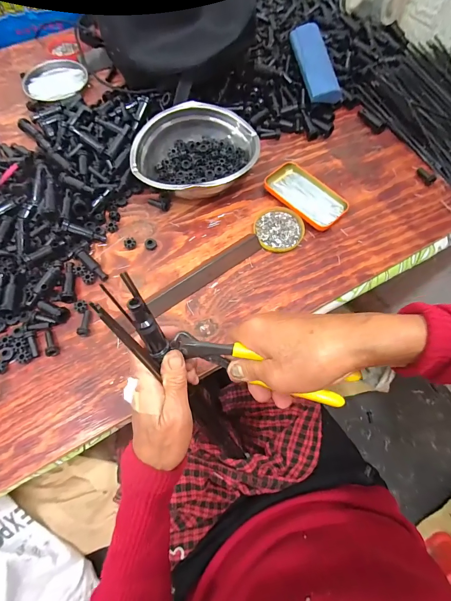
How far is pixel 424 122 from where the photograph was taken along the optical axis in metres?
0.593

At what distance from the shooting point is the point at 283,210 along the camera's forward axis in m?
0.525

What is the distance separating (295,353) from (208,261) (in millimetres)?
301

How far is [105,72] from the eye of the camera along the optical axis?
69.8cm

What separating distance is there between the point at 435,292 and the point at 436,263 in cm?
10.2

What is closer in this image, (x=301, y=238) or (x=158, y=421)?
(x=158, y=421)

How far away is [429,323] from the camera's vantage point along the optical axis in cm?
19.2

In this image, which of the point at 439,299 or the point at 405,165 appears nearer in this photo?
the point at 405,165

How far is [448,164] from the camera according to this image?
573 millimetres

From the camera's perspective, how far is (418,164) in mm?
579

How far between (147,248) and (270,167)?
284 mm

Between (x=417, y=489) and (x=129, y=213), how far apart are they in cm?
129.0

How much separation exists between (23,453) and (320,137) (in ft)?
2.384

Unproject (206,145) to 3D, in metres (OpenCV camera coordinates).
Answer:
(-0.035, -0.294, 0.567)

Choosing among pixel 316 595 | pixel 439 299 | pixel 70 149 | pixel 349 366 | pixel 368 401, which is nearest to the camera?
pixel 349 366

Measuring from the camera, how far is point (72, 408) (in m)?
0.407

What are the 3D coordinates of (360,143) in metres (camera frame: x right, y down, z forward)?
(0.271, -0.316, 0.600)

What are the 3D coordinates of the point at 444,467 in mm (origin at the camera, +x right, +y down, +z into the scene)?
(773, 591, 1059)

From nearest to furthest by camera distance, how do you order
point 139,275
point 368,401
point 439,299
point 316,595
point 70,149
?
point 316,595, point 139,275, point 70,149, point 439,299, point 368,401

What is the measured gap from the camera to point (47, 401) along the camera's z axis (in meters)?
0.411

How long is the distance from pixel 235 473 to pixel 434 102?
0.794m

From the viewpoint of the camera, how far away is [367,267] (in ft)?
1.605

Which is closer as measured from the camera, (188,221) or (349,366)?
(349,366)
